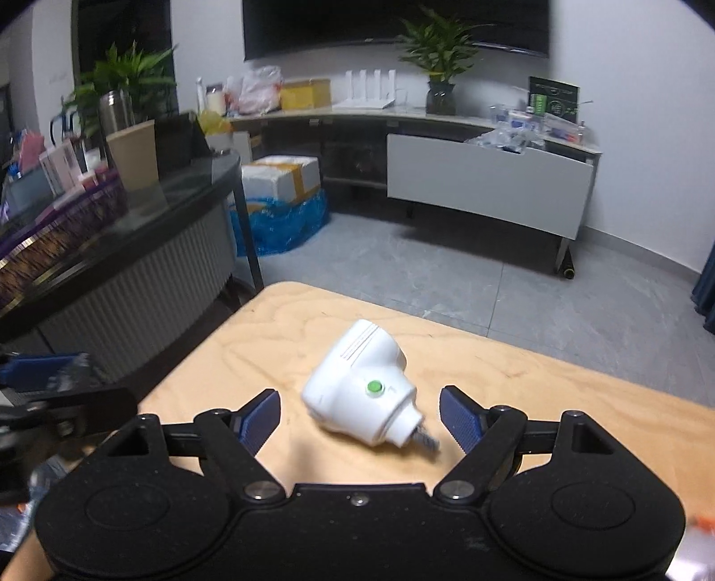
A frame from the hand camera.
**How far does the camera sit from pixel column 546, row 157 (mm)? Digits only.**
702

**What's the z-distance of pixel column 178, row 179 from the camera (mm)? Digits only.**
440

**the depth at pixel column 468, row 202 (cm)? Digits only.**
89.0

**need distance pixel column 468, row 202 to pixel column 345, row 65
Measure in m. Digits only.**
0.865

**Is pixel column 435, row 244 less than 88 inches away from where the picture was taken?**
yes

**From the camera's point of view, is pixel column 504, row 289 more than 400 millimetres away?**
yes

